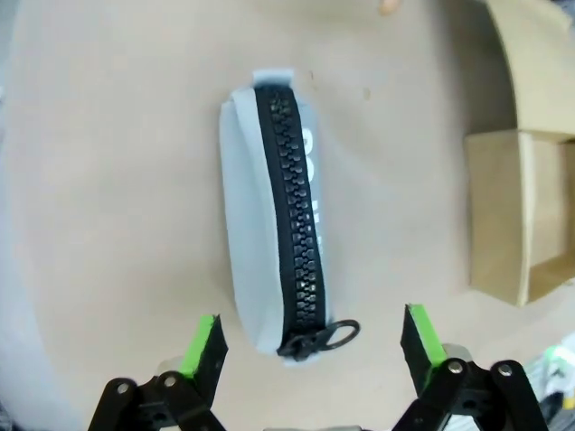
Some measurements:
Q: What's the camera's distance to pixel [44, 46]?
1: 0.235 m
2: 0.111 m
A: 1
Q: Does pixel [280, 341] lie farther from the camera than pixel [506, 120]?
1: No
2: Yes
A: 1
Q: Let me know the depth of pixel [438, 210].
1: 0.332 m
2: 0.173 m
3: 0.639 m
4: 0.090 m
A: 1
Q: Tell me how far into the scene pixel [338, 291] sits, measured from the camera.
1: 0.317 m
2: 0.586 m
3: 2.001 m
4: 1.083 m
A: 1
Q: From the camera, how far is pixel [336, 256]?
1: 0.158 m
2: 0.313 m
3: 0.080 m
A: 2
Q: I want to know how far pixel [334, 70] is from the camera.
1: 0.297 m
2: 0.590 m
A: 1
